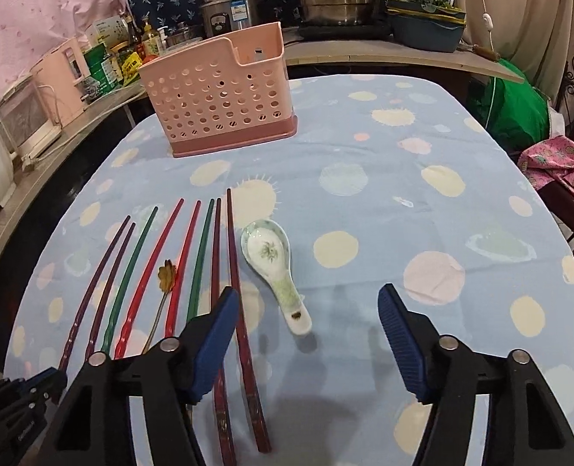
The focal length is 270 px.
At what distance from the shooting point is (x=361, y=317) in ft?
0.542

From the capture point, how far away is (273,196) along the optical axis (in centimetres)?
25.6

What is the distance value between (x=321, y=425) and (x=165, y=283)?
163 millimetres

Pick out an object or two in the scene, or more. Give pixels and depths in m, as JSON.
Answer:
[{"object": "white ceramic spoon", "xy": [269, 254], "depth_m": 0.213}, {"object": "pink perforated basket", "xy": [217, 107], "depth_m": 0.294}]

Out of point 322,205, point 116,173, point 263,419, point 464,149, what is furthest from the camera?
point 116,173

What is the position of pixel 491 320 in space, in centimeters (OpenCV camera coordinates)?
(13.9, 6.3, 13.7)

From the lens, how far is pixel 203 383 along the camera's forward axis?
0.225 ft

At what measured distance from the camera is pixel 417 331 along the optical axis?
7.7cm

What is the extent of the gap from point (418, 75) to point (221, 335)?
0.686 metres

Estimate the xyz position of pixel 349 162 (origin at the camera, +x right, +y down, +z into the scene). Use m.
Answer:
(0.064, -0.074, 0.268)

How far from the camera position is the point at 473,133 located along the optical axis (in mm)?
279

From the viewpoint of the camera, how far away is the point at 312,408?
0.442 feet

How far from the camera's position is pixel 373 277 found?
182 mm

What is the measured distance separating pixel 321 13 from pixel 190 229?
2.405 ft

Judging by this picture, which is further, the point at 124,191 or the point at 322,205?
the point at 124,191

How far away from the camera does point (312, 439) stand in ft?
0.399

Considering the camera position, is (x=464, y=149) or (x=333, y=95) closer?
(x=464, y=149)

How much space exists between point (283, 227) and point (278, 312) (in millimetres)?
77
